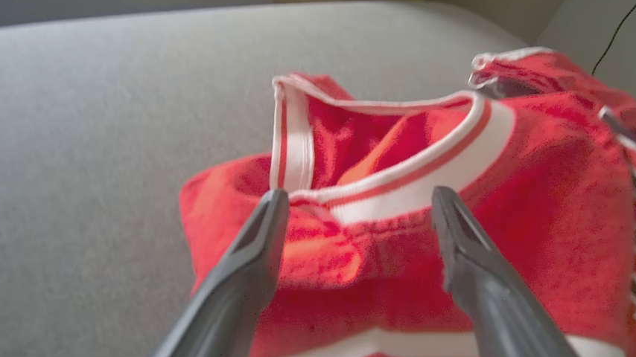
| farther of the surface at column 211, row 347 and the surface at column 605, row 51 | the surface at column 605, row 51 |
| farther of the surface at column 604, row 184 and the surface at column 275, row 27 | the surface at column 275, row 27 |
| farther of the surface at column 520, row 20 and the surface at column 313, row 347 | the surface at column 520, row 20 |
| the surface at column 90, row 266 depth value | 17.5cm |
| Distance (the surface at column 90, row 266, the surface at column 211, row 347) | 13.7cm |
